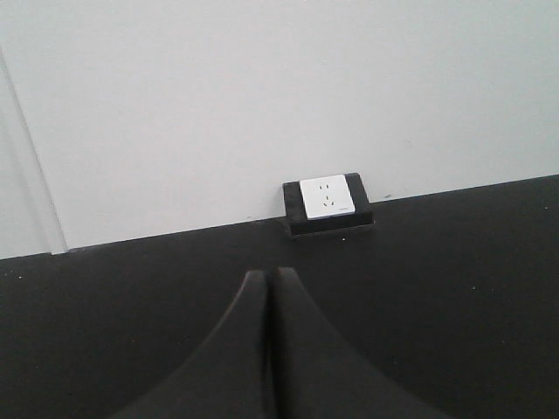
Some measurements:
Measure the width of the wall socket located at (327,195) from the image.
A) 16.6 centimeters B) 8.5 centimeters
B

